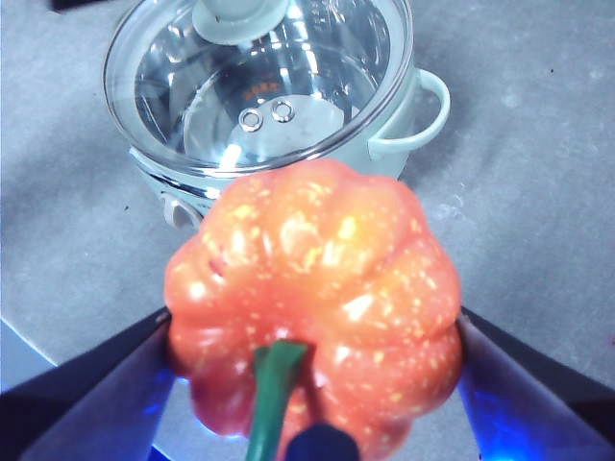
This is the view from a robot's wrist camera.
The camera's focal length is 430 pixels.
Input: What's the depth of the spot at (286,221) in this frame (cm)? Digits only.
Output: 9.6
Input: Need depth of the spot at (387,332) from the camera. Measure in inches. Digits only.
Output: 3.7
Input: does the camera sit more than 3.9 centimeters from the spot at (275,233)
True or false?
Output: True.
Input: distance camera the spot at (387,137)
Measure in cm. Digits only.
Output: 30.8
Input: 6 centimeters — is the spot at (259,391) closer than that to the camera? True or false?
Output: False.
